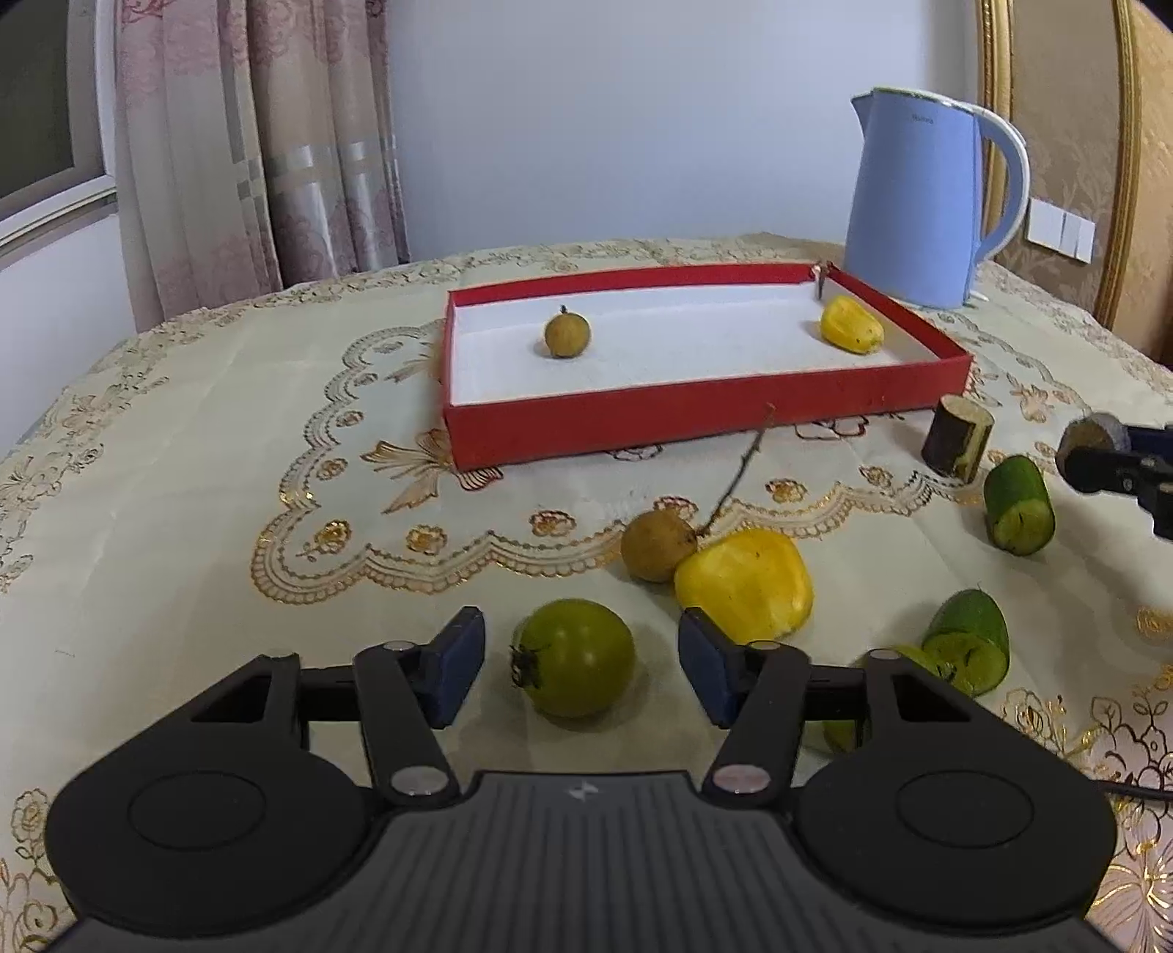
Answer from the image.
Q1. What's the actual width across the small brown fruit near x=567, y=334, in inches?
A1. 1.1 in

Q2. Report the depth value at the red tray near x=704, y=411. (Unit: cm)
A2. 25.7 cm

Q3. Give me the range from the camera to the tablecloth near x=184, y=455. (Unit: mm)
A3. 282 mm

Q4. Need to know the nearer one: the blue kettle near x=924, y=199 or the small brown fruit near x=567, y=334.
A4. the small brown fruit

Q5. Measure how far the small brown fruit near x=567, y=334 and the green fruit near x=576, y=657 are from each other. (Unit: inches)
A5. 9.5 in

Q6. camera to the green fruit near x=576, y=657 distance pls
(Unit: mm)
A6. 130 mm

